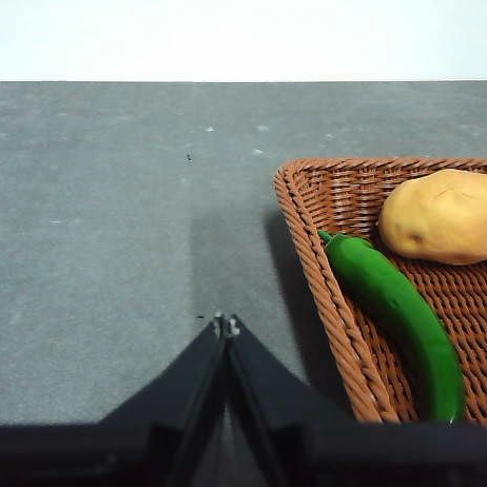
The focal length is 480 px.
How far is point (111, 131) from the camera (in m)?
0.56
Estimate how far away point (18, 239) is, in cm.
36.8
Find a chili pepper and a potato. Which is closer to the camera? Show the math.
Chili pepper: pixel (383, 291), depth ~ 26.9 cm
Potato: pixel (451, 215), depth ~ 30.1 cm
Compare the depths: 26.9 < 30.1
Closer to the camera: chili pepper
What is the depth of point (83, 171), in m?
0.47
